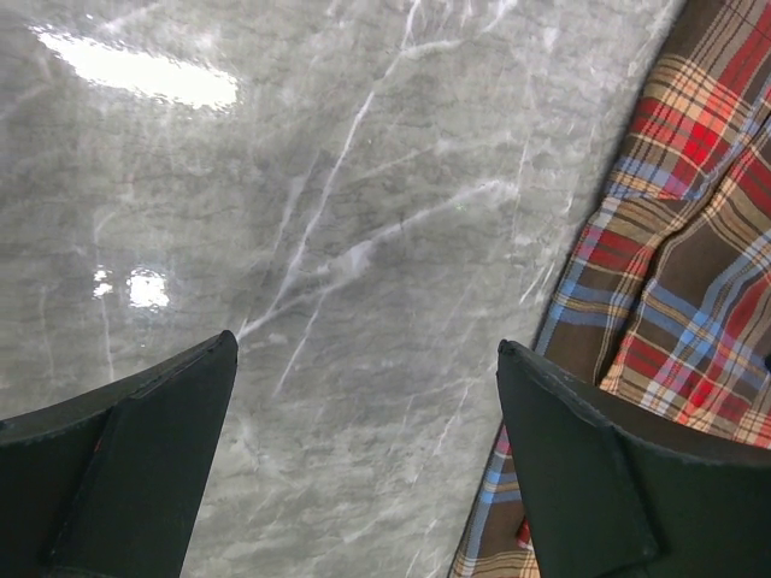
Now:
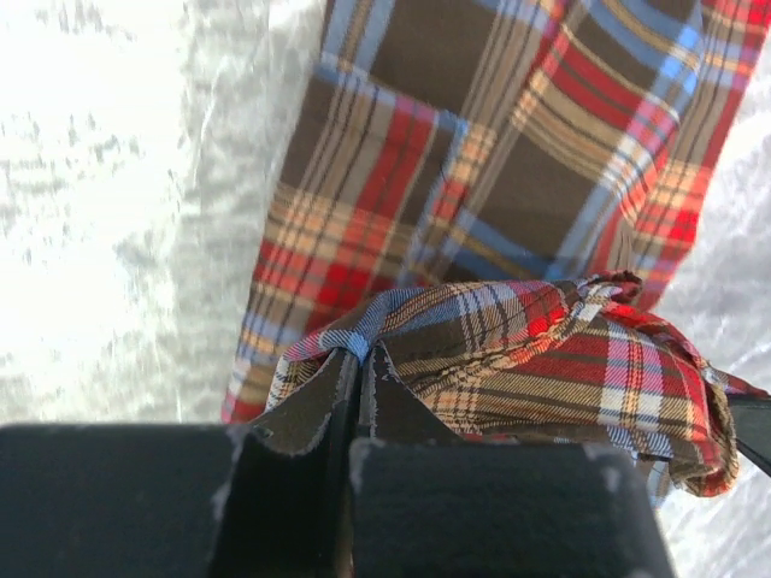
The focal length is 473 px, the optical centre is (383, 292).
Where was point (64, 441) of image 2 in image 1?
on the gripper
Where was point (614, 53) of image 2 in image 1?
out of view
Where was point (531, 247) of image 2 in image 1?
out of view
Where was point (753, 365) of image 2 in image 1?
out of view
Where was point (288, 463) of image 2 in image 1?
on the gripper
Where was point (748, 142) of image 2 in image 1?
out of view
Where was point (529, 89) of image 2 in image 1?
out of view
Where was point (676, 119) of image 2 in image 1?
out of view
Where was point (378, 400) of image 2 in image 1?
on the gripper
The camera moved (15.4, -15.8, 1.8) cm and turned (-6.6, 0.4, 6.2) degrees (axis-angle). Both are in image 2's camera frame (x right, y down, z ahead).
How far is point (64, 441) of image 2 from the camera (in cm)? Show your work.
Match in image 1: it moves with the camera, so can't triangulate
Depth: about 3.4 cm
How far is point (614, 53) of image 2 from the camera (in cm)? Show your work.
Match in image 1: out of view, so can't triangulate
Depth: about 20.0 cm
